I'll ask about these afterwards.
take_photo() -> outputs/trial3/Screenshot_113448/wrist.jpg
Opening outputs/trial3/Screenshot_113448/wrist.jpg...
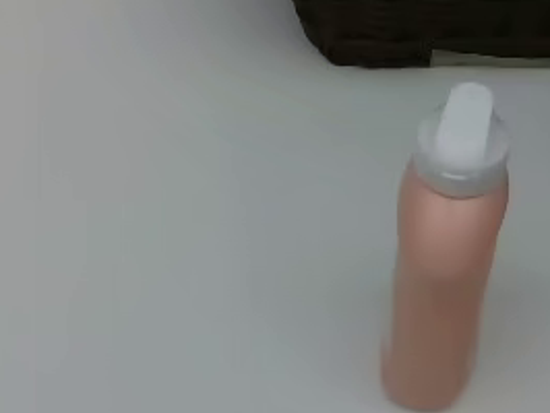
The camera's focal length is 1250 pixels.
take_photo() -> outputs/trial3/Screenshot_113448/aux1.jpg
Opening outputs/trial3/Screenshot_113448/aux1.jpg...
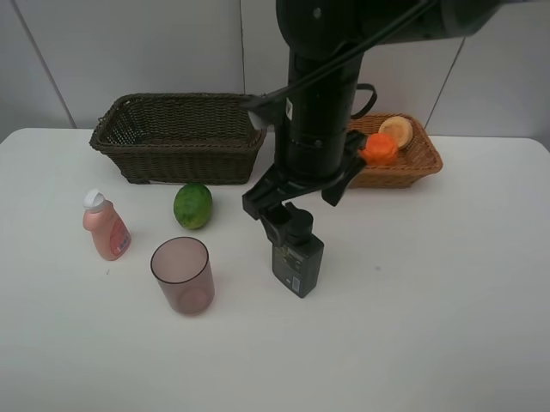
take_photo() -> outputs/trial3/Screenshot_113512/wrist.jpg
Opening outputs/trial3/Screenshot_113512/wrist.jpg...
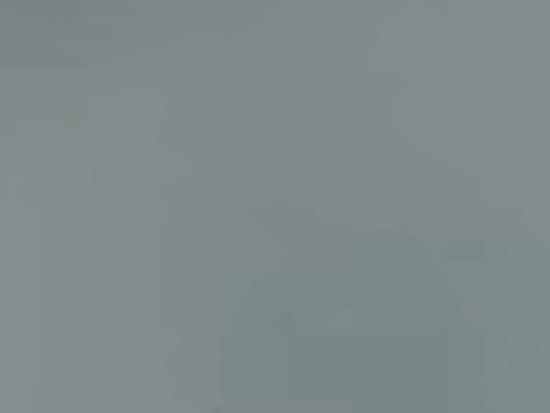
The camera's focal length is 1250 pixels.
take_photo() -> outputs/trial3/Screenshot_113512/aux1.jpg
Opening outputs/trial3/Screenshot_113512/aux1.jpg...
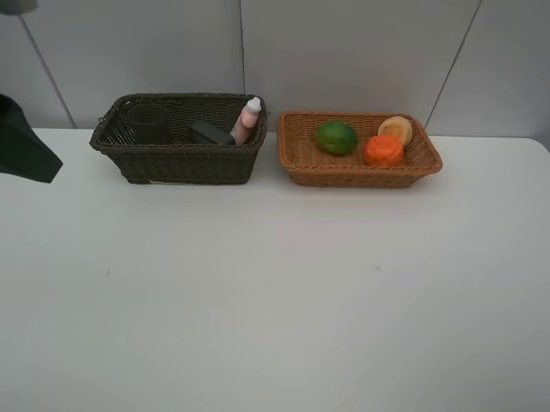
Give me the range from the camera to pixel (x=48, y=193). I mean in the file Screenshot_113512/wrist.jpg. about 15.3 inches
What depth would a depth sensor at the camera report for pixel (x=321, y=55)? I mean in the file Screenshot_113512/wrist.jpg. about 15.2 inches
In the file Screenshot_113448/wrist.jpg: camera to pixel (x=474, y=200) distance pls about 13.9 inches
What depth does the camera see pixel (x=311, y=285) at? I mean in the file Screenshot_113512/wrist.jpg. about 14.9 inches
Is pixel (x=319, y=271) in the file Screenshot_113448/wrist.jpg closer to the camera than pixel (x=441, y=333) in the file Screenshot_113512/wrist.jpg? nope
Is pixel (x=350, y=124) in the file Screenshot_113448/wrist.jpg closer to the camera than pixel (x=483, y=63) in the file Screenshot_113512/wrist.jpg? nope
